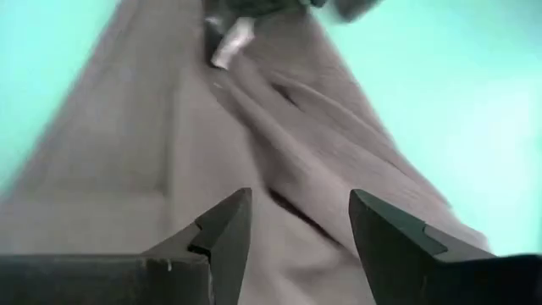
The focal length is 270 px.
Which way should the camera pan to bring the grey towel near (174, 131) to the centre of the view, right or left?
(a) right
(b) left

b

Swinging the camera left or right: which one points it more away from the grey towel near (174, 131)?
(a) right
(b) left

a

